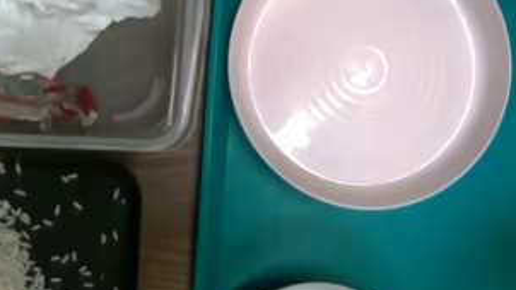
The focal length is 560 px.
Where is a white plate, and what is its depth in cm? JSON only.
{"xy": [371, 40], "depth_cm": 37.7}
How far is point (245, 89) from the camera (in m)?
0.365
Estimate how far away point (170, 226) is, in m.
0.372
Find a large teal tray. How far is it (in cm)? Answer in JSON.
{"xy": [465, 260], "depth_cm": 38.8}
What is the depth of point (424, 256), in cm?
38.5
